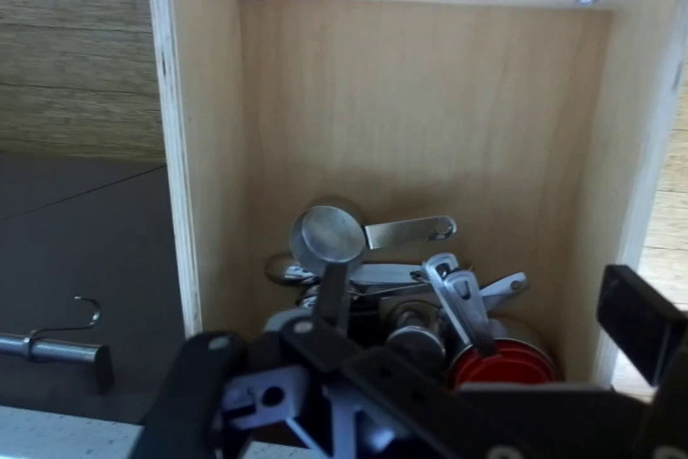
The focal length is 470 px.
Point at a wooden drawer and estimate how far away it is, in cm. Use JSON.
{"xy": [478, 112], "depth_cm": 32.2}
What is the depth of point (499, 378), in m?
0.332
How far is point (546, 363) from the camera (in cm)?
32.6
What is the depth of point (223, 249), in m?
0.331
